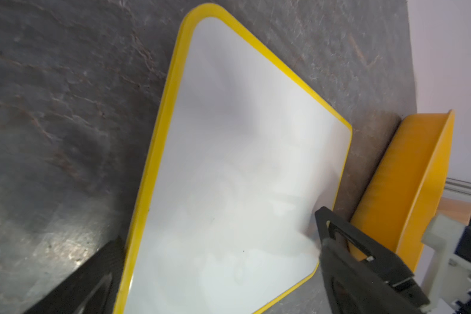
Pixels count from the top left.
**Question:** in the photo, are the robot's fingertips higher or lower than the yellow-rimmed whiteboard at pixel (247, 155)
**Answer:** In the photo, the robot's fingertips appear lower than the yellow-rimmed whiteboard at pixel (247, 155).

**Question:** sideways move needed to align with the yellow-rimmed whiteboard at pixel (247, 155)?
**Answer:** Something like 2.4 centimeters to the right.

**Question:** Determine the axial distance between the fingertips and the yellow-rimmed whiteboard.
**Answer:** 7.6 centimeters forward.

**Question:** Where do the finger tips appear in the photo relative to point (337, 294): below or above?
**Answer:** In the photo, the finger tips are above point (337, 294).

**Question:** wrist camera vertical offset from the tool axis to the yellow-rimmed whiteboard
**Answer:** Offset is 0.4 centimeters up.

